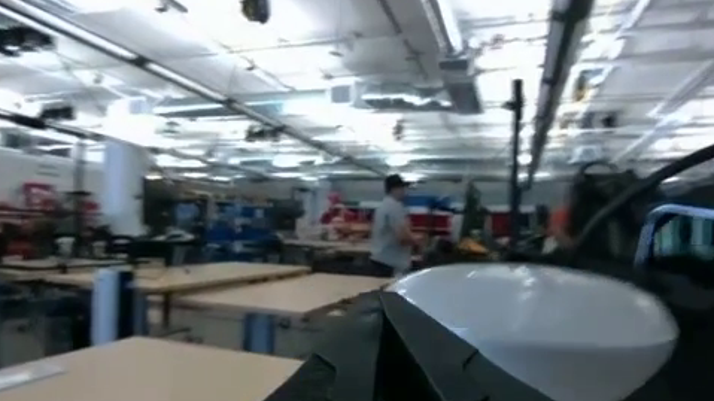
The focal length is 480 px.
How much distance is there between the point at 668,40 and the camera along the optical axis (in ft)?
12.972

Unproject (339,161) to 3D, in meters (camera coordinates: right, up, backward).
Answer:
(-0.220, 0.455, -5.818)

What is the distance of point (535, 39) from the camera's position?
4.185 metres

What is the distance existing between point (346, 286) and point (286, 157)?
308.8cm

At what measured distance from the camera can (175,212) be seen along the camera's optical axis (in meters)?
4.464

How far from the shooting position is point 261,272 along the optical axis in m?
3.331

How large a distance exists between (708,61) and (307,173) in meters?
3.925

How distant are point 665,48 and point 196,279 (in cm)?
401.1

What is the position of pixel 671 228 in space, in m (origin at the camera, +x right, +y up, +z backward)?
(0.171, -0.016, -0.267)

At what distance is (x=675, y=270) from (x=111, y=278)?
2230mm

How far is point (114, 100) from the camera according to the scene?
5.013 m

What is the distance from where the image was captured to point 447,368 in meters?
0.068

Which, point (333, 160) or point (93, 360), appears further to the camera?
point (333, 160)

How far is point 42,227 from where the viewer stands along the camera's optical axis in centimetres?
326.5

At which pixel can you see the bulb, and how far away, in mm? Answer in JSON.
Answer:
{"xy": [537, 333], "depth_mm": 134}

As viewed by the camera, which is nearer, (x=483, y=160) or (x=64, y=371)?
(x=64, y=371)

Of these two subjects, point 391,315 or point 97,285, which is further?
point 97,285

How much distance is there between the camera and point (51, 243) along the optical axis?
3.307m
